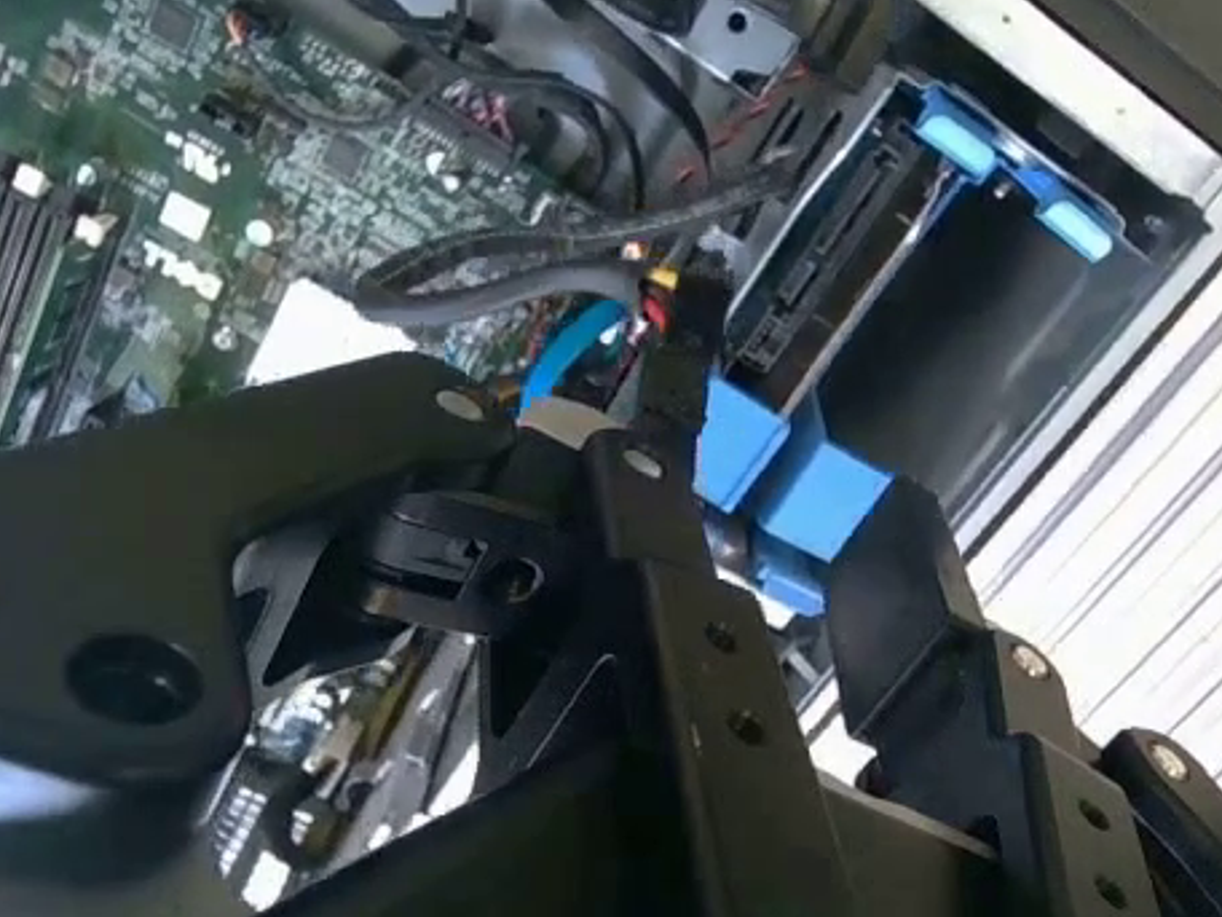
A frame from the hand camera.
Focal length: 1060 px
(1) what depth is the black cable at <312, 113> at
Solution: about 32.6 centimetres
